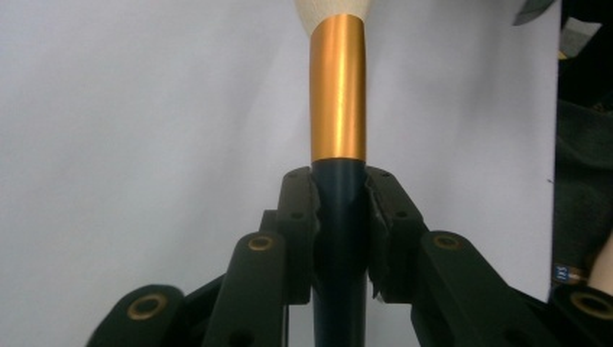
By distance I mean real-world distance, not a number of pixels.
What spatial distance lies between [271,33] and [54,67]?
0.111 m

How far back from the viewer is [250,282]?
2.18 inches

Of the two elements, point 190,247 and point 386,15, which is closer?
point 190,247

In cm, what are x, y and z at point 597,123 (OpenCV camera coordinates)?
(23.1, -4.0, 24.8)

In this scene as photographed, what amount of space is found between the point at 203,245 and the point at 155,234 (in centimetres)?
2.0

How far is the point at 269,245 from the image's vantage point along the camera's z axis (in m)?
0.066

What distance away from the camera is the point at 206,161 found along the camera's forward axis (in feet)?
0.483

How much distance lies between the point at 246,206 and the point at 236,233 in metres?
0.013

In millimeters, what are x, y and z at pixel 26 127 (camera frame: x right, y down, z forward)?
(-125, -21, 139)

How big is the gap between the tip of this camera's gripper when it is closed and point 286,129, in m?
0.060

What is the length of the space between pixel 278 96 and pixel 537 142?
0.157 m

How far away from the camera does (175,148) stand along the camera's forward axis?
0.483 ft

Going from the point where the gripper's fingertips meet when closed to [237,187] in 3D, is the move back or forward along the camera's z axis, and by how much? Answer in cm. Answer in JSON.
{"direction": "forward", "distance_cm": 3.2}

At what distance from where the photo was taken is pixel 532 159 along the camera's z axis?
0.597 feet

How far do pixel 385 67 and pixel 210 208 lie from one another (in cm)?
13.1

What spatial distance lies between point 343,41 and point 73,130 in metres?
0.131

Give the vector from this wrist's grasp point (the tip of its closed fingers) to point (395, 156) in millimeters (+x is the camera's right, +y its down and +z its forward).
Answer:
(37, -17, 53)

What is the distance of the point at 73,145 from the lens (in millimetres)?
139

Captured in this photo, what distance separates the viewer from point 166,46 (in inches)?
6.61

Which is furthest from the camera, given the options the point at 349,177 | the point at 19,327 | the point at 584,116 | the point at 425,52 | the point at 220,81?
the point at 584,116

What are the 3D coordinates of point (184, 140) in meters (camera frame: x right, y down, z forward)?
(-0.059, -0.016, 0.149)

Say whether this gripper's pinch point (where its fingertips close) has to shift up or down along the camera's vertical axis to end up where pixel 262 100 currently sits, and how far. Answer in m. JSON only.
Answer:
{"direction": "up", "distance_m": 0.046}

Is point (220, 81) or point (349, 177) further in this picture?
point (220, 81)

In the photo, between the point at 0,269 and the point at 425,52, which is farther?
the point at 425,52

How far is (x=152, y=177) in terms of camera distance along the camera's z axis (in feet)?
0.459

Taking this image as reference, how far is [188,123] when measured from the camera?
0.153m

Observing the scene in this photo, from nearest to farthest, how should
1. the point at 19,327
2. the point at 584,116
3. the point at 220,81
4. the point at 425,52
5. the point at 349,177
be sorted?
1. the point at 349,177
2. the point at 19,327
3. the point at 220,81
4. the point at 425,52
5. the point at 584,116
